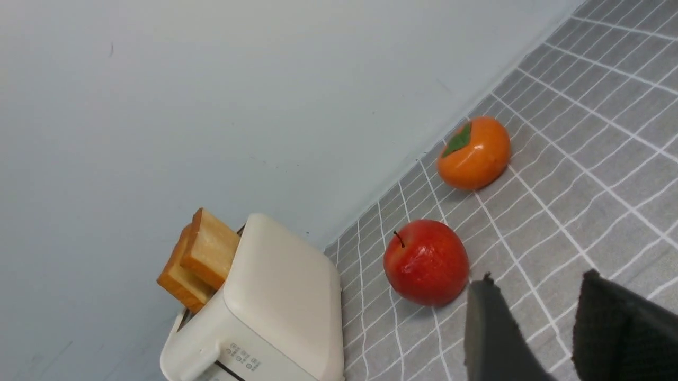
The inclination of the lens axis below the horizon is 15°.
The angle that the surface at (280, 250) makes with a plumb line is 1°.
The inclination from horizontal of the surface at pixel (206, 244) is 89°.
